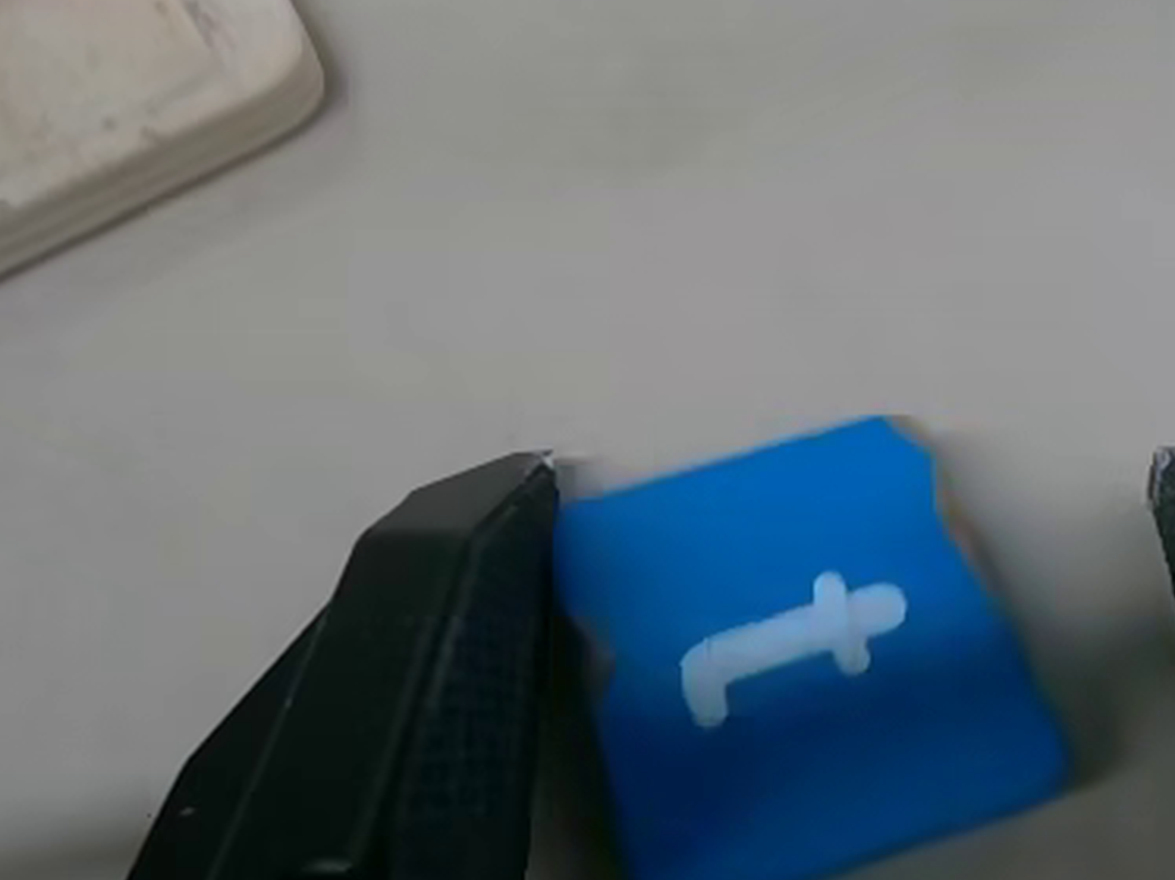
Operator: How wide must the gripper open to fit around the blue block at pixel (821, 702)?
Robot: 3.1 centimetres
